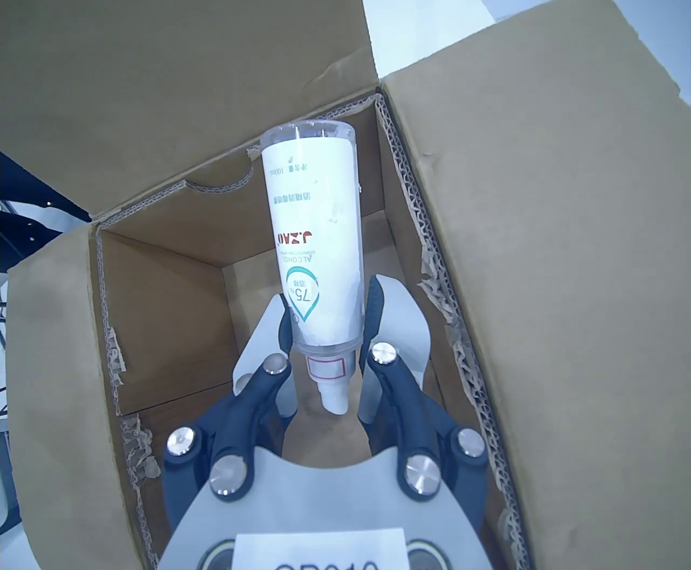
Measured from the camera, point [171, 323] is 23 centimetres away.
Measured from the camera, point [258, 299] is 31 centimetres away.
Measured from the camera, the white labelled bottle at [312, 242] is 9 centimetres away.
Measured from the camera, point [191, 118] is 15 centimetres away.
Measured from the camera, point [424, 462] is 5 centimetres away.
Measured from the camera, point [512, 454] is 11 centimetres away.
